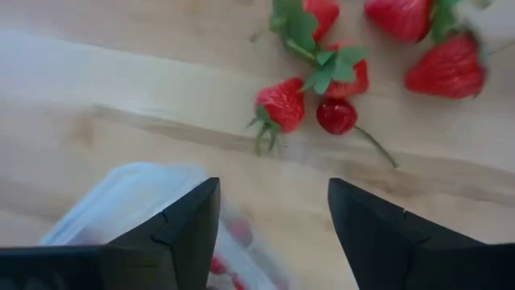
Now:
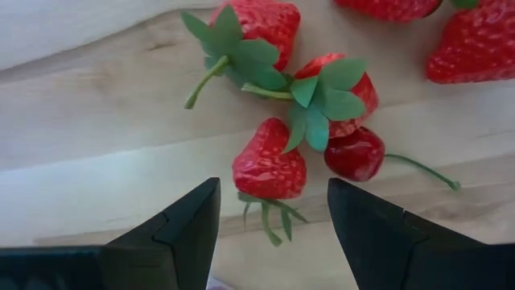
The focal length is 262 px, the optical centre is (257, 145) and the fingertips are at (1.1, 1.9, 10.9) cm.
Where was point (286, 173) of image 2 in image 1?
[291, 110]
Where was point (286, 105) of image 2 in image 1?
[308, 68]
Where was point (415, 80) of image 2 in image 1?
[396, 85]
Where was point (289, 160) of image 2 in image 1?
[296, 104]
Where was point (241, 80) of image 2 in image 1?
[288, 39]
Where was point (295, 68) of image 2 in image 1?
[325, 43]
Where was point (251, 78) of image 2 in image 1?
[295, 38]
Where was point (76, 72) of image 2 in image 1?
out of view
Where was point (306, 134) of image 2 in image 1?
[314, 83]
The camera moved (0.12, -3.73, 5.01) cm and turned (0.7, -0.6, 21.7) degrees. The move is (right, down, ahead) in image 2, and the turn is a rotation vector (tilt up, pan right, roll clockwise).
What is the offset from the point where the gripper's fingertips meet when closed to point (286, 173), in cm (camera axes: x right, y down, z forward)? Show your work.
Same point in image 1: (291, 110)
Lens distortion: small
Without the rotation = (291, 110) rotated by (-0.7, 0.6, -21.7) degrees = (279, 103)
Disparity in y = 103 - 173 = -70 px
Pixels from centre = 103 - 145 = -42 px
Depth = (focal length × move down - pixels from centre × move ahead) / disparity = (262 × (-3.73) - (-42) × 5.01) / (-70) = (-977.26 - (-210.42)) / (-70) = -766.84 / (-70) = 11.0 cm
Right of the camera = (x - centre x) × depth / focal length = (286 - 257) × 11.0 / 262 = 1.2 cm
Down from the camera = (y - centre y) × depth / focal length = (173 - 145) × 11.0 / 262 = 1.2 cm
Offset = (right, down, depth) - fingertips = (1.2, 1.2, 11.0) - (1.1, 1.9, 10.9) = (0.1, -0.7, 0.1) cm
Between the fingers? yes
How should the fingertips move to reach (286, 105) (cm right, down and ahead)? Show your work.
Same point in image 1: (308, 68)
Lens distortion: small
Without the rotation = (308, 68) rotated by (-0.7, 0.6, -21.7) degrees = (279, 57)
Disparity in y = 57 - 105 = -48 px
Pixels from centre = 57 - 145 = -88 px
Depth = (focal length × move down - pixels from centre × move ahead) / disparity = (262 × (-3.73) - (-88) × 5.01) / (-48) = (-977.26 - (-440.88)) / (-48) = -536.38 / (-48) = 11.2 cm
Right of the camera = (x - centre x) × depth / focal length = (286 - 257) × 11.2 / 262 = 1.2 cm
Down from the camera = (y - centre y) × depth / focal length = (105 - 145) × 11.2 / 262 = -1.7 cm
Offset = (right, down, depth) - fingertips = (1.2, -1.7, 11.2) - (1.1, 1.9, 10.9) = (0.1, -3.6, 0.3) cm
Between the fingers? no
